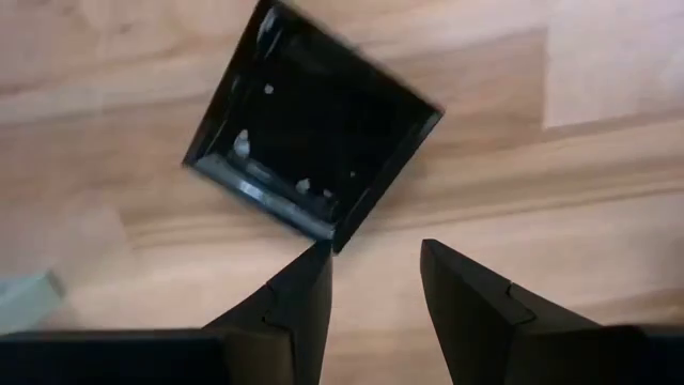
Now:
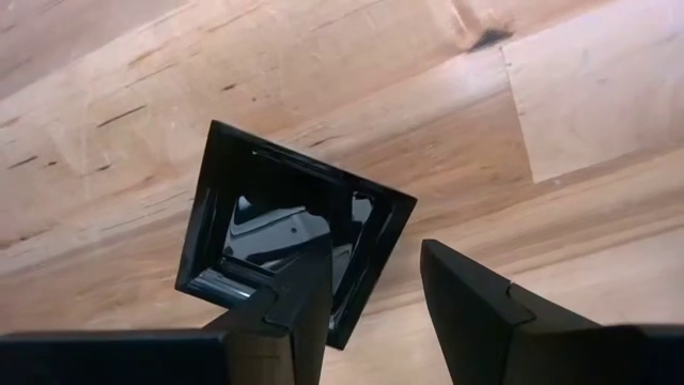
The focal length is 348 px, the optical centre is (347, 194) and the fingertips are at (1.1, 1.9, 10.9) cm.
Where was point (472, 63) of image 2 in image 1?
out of view
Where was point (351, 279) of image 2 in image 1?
[354, 192]
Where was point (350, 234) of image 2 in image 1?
[365, 146]
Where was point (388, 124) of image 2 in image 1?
[429, 41]
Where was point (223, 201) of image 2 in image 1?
[249, 87]
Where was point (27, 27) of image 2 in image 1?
out of view
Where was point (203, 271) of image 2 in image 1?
[211, 153]
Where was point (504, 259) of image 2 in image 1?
[502, 197]
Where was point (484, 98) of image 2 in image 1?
[522, 34]
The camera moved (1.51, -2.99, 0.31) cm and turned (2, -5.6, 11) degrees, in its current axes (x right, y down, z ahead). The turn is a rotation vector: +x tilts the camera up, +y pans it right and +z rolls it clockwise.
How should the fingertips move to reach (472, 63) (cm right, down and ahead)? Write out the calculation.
In image 1: out of view, so can't triangulate
Estimated depth ≈ 10.2 cm
Right of the camera = (x − centre x) × depth / focal length = (472 − 347) × 10.2 / 348 = 3.7 cm
Down from the camera = (y − centre y) × depth / focal length = (63 − 194) × 10.2 / 348 = -3.8 cm
From the fingertips = (right, down, depth) − fingertips = (3.7, -3.8, 10.2) − (1.1, 1.9, 10.9) = (2.6, -5.7, -0.7) cm
Would closing now pinch that exact spot? no
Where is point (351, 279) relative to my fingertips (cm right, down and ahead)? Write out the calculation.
In image 1: (354, 192)
Lens distortion: small
Without the rotation = (354, 192) rotated by (-2, 5.6, -11) degrees = (389, 200)
Disparity in y = 200 − 279 = -79 px
Pixels from centre = 200 − 194 = 6 px
Depth = (focal length × move down − pixels from centre × move ahead) / disparity = (348 × (-2.99) − 6 × 0.31) / (-79) = (-1040.52 − 1.86) / (-79) = -1042.38 / (-79) = 13.2 cm
Right of the camera = (x − centre x) × depth / focal length = (351 − 347) × 13.2 / 348 = 0.2 cm
Down from the camera = (y − centre y) × depth / focal length = (279 − 194) × 13.2 / 348 = 3.2 cm
From the fingertips = (right, down, depth) − fingertips = (0.2, 3.2, 13.2) − (1.1, 1.9, 10.9) = (-0.9, 1.3, 2.3) cm
Would closing now pinch that exact spot? no
